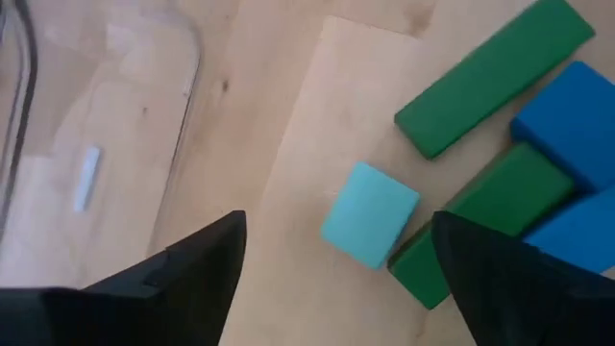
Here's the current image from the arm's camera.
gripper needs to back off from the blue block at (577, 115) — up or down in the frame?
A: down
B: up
A
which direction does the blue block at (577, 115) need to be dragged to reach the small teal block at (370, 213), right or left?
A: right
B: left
B
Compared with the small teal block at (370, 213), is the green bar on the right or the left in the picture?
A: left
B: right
B
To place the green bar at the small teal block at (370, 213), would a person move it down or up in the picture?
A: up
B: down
B
